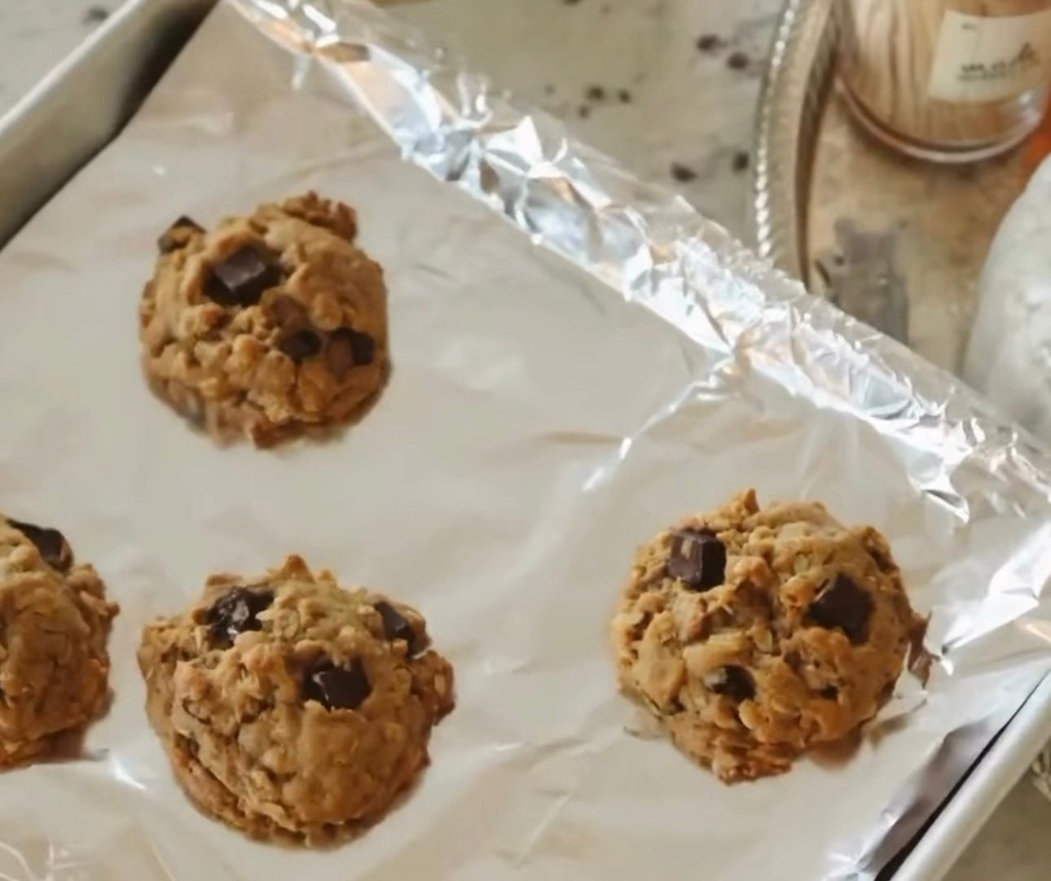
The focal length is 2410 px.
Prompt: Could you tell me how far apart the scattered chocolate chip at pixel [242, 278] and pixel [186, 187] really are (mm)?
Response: ~44 millimetres

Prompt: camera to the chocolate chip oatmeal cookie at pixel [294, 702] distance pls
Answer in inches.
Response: ~18.6 inches

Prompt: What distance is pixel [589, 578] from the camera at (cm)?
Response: ~50.6 centimetres

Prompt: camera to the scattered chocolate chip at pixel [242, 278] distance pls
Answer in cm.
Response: ~52.2 centimetres

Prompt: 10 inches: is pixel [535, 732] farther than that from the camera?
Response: yep

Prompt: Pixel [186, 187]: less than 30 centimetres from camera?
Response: nope

